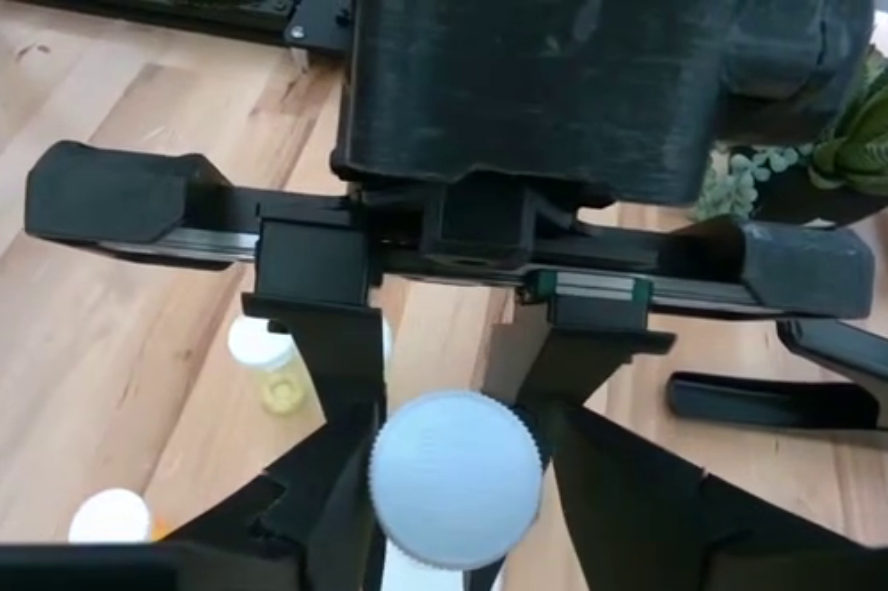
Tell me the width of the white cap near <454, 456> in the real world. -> roughly 0.025 m
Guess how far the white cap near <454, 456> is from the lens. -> roughly 0.086 m
